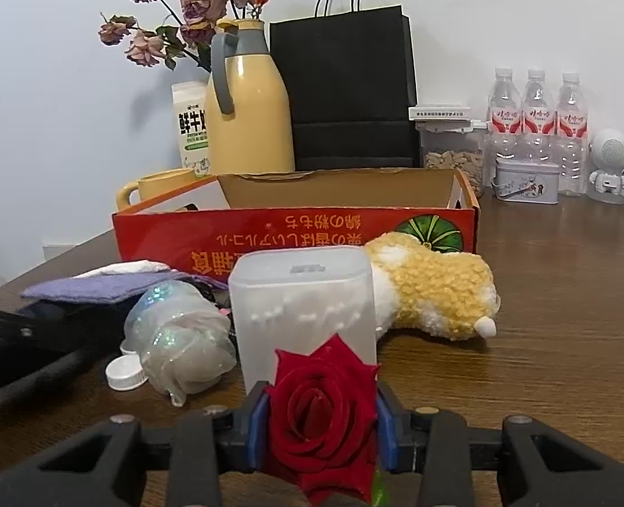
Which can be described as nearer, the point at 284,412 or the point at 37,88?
the point at 284,412

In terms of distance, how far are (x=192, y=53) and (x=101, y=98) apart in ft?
1.377

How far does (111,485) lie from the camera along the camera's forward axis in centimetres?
6.0

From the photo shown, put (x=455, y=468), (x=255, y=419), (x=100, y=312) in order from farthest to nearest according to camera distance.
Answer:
(x=100, y=312), (x=255, y=419), (x=455, y=468)

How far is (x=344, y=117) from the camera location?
720 millimetres

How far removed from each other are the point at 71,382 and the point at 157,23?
93.6 cm

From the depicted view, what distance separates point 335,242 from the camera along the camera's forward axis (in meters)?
0.332

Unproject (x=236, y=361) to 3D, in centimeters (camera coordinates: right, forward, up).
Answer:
(-4.8, 26.2, -6.7)

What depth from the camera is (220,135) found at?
644mm

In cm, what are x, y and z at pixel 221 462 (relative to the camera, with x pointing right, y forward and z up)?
(-2.1, 9.0, -4.8)

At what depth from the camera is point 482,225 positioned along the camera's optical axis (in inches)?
20.40

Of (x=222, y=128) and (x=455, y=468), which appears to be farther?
(x=222, y=128)

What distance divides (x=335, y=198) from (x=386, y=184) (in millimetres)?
68

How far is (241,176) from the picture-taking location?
22.83 inches

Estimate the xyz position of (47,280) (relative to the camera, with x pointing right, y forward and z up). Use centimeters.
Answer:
(-33.5, 46.8, -2.7)

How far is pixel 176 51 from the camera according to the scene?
73.1cm

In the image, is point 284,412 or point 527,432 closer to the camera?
point 527,432

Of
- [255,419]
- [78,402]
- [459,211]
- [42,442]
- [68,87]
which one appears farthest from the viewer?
[68,87]

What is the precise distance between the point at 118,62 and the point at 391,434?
115.5cm

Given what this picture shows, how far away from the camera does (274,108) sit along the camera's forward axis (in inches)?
25.27

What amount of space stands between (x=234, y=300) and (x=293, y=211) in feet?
0.509

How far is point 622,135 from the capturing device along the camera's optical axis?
0.597 metres

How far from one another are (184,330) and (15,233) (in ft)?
5.123
